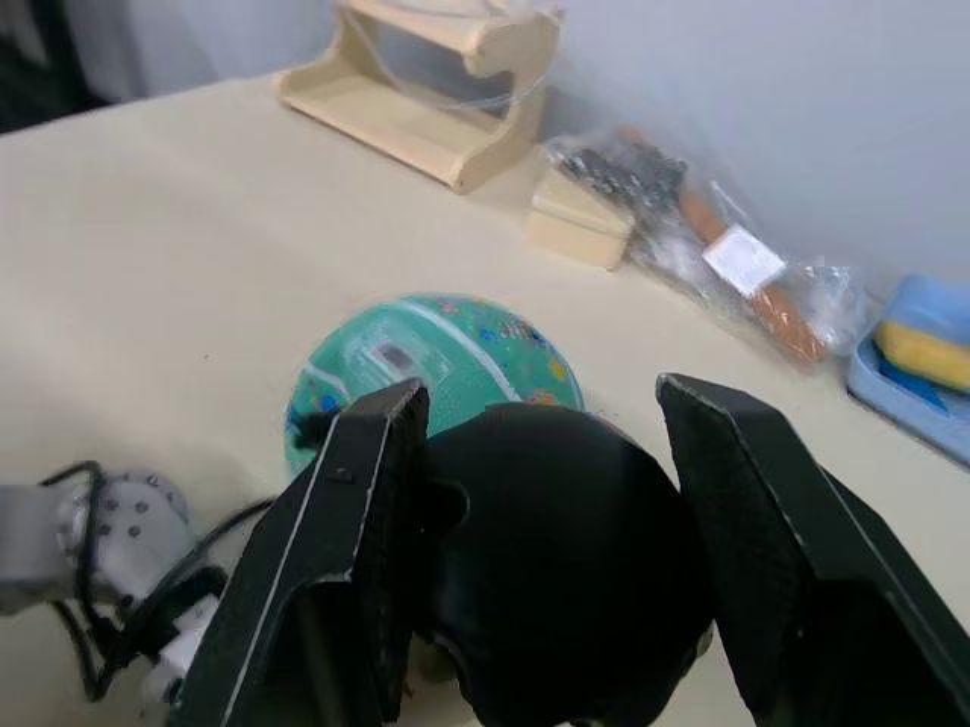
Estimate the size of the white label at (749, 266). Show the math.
Real size: about 6.3 cm
Edge pixels: (720, 237), (766, 283)
Apparent size = sqrt((766 - 720)^2 + (283 - 237)^2) = 65 px
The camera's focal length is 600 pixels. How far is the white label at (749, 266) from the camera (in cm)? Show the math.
Depth = focal length * real size / apparent size = 600 * 6.3 / 65 = 58.2 cm
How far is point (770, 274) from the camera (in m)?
0.544
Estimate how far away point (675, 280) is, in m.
0.601
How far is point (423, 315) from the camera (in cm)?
30.4
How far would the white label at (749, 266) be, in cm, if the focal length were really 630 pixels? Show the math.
Depth = focal length * real size / apparent size = 630 * 6.3 / 65 = 61.1 cm
